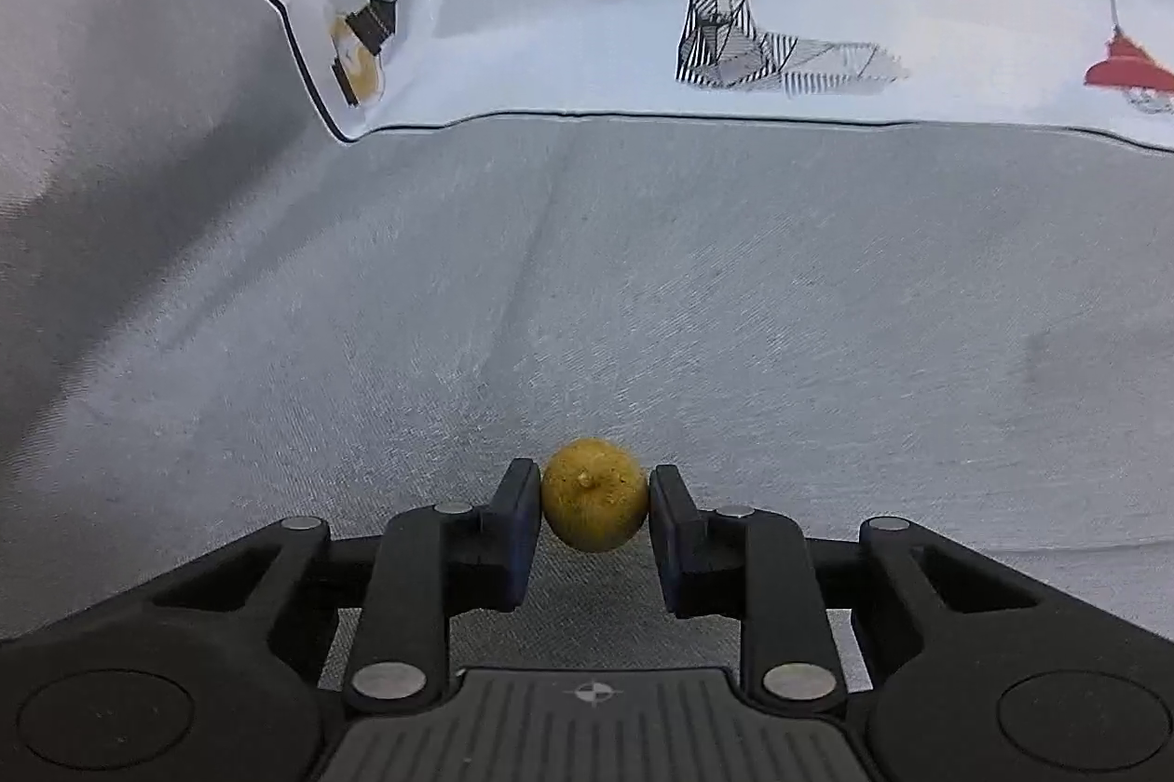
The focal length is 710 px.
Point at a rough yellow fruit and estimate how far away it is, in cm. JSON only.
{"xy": [594, 492], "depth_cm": 13.2}
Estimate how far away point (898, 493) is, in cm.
18.5
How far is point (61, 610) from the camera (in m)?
0.18
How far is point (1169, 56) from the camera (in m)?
0.30
